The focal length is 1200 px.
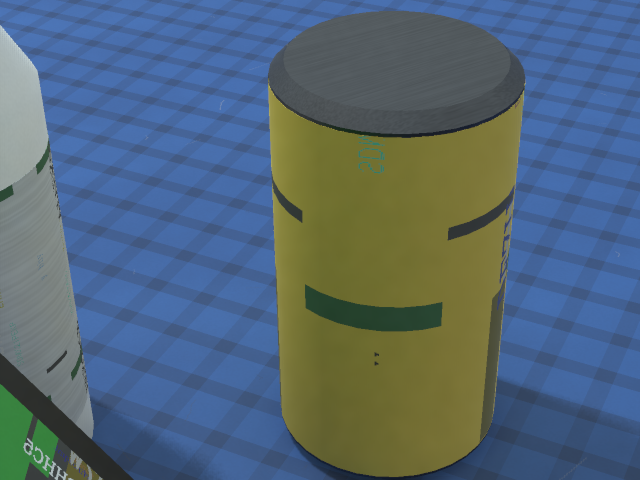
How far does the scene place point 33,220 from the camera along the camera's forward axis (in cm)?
30.7

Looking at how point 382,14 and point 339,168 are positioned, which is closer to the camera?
point 339,168

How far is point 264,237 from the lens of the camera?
0.456 metres

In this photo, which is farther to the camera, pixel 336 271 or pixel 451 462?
pixel 451 462

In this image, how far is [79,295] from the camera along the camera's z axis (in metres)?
0.427

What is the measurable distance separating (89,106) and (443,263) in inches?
11.17

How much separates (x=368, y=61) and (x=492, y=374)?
102 millimetres

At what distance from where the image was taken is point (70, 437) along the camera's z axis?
29.1 cm

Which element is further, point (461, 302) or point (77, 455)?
point (461, 302)

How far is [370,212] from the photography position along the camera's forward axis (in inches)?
11.61

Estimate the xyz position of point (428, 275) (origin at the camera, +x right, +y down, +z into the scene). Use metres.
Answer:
(0.028, 0.009, 0.306)

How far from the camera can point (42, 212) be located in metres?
0.311

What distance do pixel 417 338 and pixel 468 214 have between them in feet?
0.126

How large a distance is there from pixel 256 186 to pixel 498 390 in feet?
0.491

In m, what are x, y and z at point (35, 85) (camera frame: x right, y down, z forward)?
(-0.072, -0.039, 0.301)

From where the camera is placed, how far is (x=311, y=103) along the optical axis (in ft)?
0.950

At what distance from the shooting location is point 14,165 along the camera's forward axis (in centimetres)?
29.5
